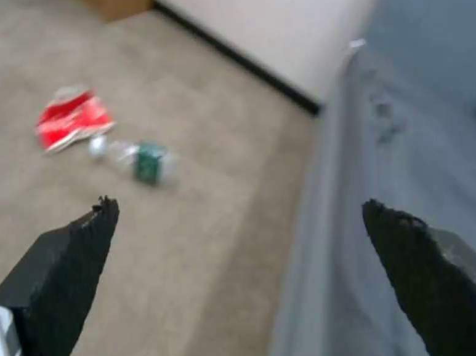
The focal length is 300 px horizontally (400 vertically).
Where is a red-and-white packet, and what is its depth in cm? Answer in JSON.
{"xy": [75, 115], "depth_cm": 67.2}
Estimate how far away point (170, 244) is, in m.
0.593
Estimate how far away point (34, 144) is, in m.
0.616
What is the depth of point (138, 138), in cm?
75.2
